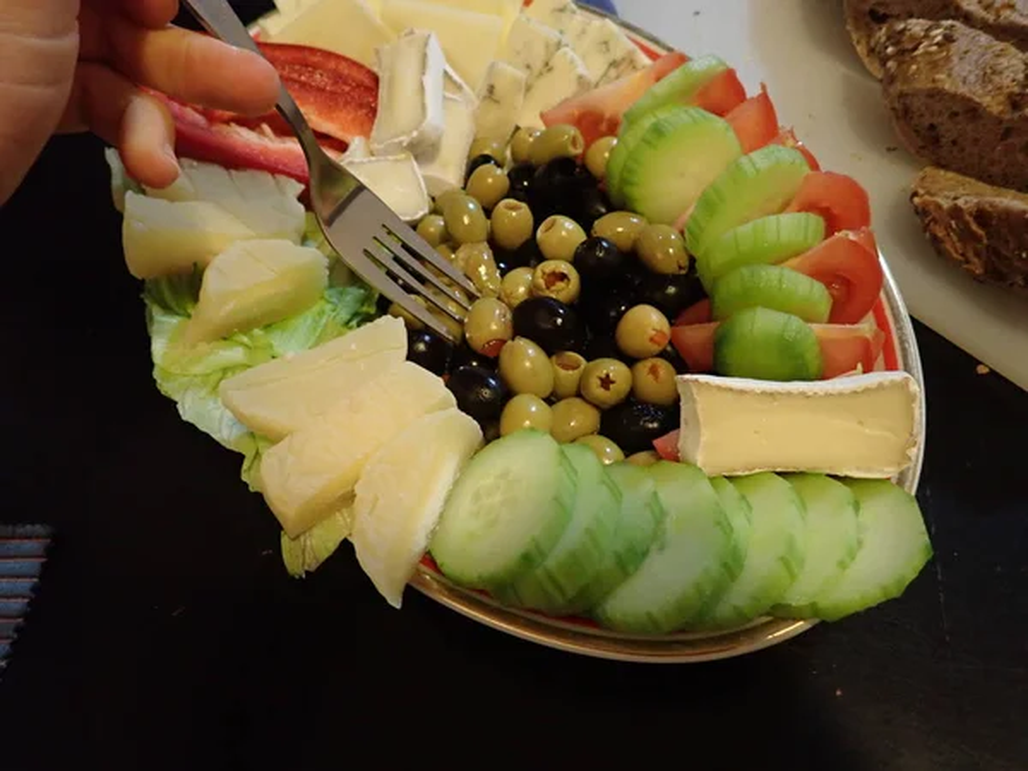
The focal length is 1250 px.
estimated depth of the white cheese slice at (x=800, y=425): 37 centimeters
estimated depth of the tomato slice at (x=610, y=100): 47 centimeters
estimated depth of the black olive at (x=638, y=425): 40 centimeters
